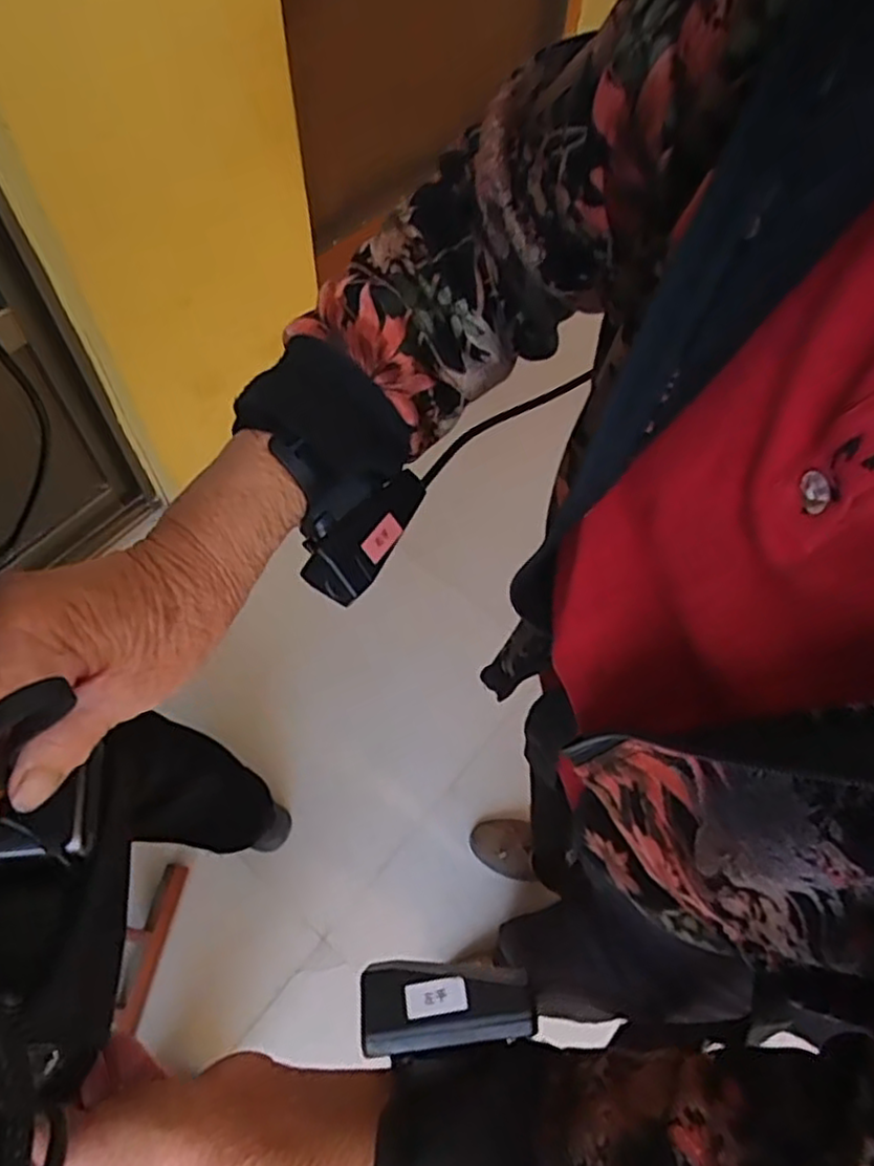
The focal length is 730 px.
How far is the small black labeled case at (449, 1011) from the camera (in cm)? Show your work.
Opposite edges: (360, 1011), (536, 1011)
True span: about 7.1 cm
Apparent span = 536 - 360 = 176 px
Depth = focal length * true span / apparent span = 730 * 7.1 / 176 = 29.4 cm
